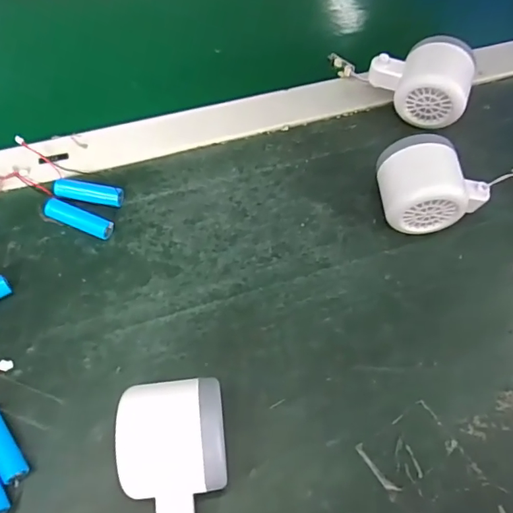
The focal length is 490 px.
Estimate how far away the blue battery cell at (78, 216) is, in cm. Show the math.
Endpoints: (44, 204), (112, 233)
True span: about 5.4 cm
Apparent span = sqrt((112 - 44)^2 + (233 - 204)^2) = 74 px
Depth = focal length * true span / apparent span = 490 * 5.4 / 74 = 35.8 cm
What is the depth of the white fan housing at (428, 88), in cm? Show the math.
Endpoints: (368, 74), (475, 74)
True span: about 9.3 cm
Apparent span = 475 - 368 = 107 px
Depth = focal length * true span / apparent span = 490 * 9.3 / 107 = 42.6 cm
